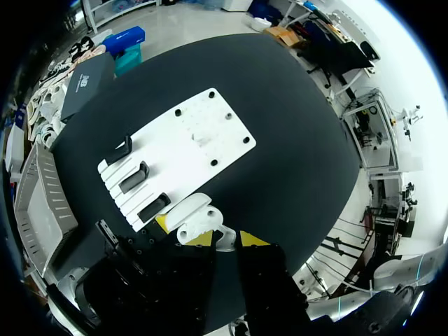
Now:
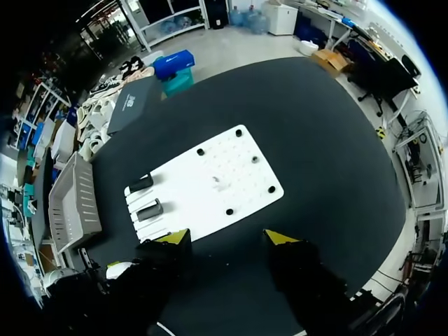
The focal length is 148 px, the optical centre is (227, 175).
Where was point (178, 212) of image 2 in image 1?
[162, 174]
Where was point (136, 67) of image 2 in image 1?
[87, 47]
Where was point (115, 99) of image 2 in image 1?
[67, 82]
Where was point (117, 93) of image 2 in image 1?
[68, 76]
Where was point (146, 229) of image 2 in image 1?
[132, 200]
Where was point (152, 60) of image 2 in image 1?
[102, 39]
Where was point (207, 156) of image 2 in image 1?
[184, 116]
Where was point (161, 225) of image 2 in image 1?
[147, 191]
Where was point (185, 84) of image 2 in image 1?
[135, 60]
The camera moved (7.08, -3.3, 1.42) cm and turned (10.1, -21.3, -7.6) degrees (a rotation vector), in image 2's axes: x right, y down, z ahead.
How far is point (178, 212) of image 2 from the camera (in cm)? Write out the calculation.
Match in image 1: (162, 174)
Lens distortion: too large to triangulate
Depth ≈ 25.5 cm
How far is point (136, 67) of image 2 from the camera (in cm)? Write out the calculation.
Match in image 1: (87, 47)
Lens distortion: too large to triangulate
Depth ≈ 70.5 cm
